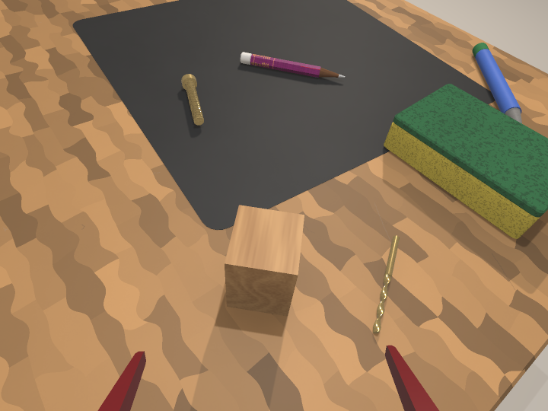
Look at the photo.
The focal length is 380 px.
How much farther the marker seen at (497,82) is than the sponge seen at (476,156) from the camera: nine centimetres.
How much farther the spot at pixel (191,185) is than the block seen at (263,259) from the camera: eight centimetres.
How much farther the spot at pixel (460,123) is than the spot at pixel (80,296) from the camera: seven centimetres.
